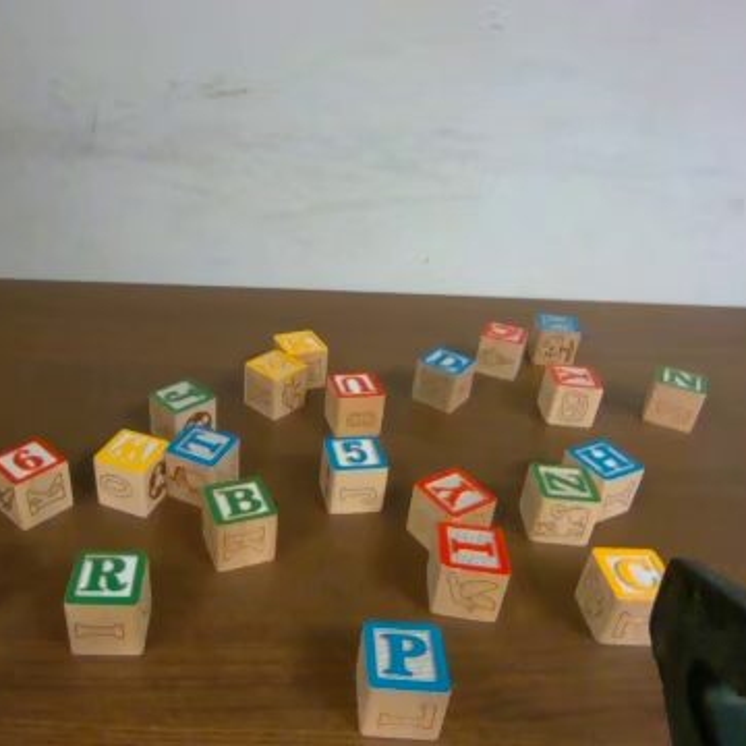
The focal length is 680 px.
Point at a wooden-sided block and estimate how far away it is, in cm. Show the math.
Position in the image: (622, 570)
Endpoints: (607, 644), (626, 551)
Apparent span = sqrt((626 - 607)^2 + (644 - 551)^2) = 95 px
Real span: about 4.2 cm
Depth = focal length * real span / apparent span = 680 * 4.2 / 95 = 30.1 cm
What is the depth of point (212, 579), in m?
0.32
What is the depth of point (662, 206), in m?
0.59
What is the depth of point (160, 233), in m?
0.60
